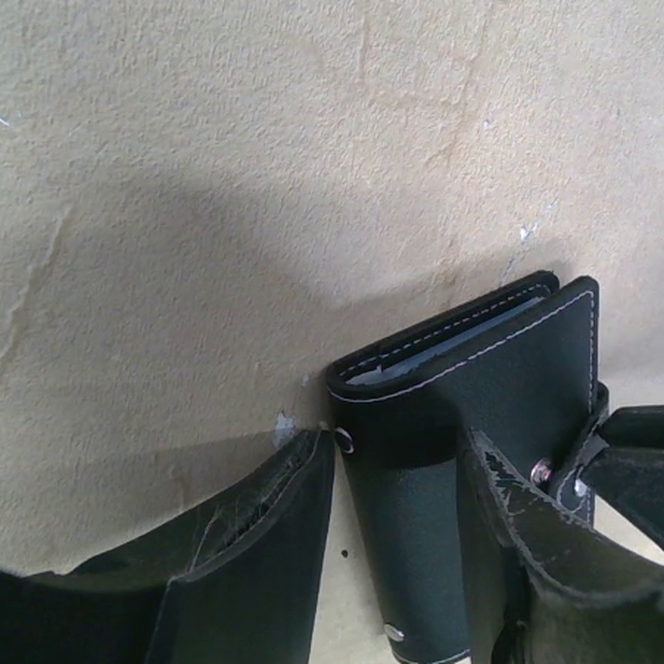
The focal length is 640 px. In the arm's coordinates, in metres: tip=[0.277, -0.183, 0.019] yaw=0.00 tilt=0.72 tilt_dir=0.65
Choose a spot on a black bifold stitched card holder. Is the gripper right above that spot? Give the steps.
Black bifold stitched card holder: pixel (486, 370)
Where the gripper would land: (391, 442)
Gap right in the picture ≈ 0.024 m
Gap up in the picture ≈ 0.014 m
Picture right, in the arm's axes = (cos(yaw), sin(yaw)) = (cos(0.00), sin(0.00)) = (1.000, 0.000)
Picture up, in the arm's axes = (-sin(yaw), cos(yaw)) = (0.000, 1.000)
Move = gap right * picture right + gap up * picture up = 0.024 * (1.000, 0.000) + 0.014 * (0.000, 1.000) = (0.024, 0.014) m
Goal = tip + move = (0.277, -0.183) + (0.024, 0.014) = (0.301, -0.169) m
Distance to move = sqrt(0.024^2 + 0.014^2) = 0.028 m
Lined up (within 0.02 m)? 0.028 >= 0.02, so no
